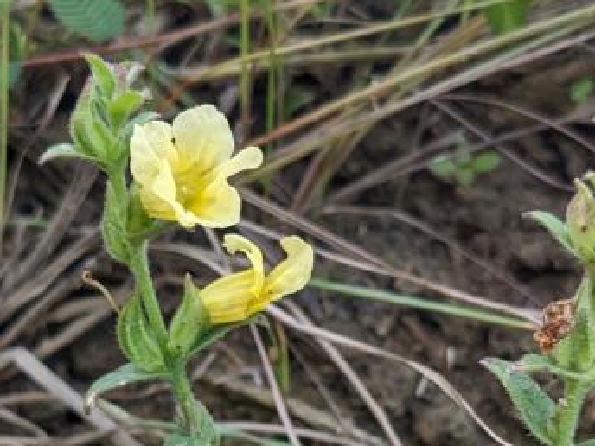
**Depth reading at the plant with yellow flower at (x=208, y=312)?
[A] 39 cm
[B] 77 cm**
A

